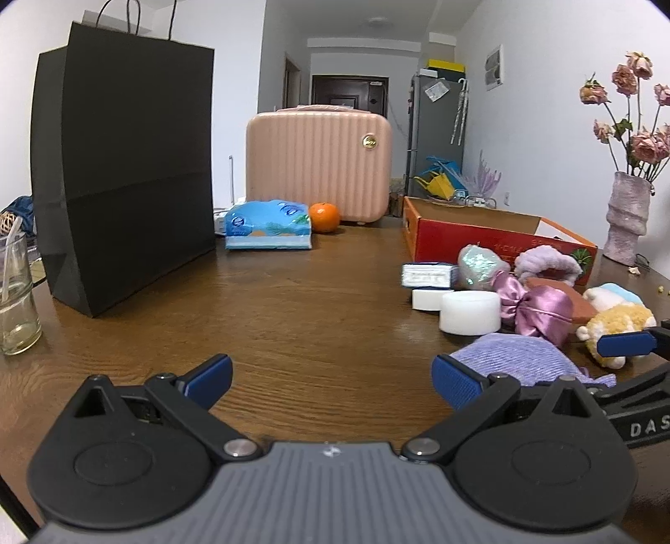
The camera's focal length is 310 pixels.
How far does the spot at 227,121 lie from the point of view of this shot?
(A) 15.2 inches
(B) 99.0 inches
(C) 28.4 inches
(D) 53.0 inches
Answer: B
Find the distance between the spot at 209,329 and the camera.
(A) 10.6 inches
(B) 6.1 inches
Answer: A
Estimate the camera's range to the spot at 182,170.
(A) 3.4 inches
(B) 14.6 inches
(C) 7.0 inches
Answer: B
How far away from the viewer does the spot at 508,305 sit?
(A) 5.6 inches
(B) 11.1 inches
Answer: B
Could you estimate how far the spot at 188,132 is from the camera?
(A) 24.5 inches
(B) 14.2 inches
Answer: B
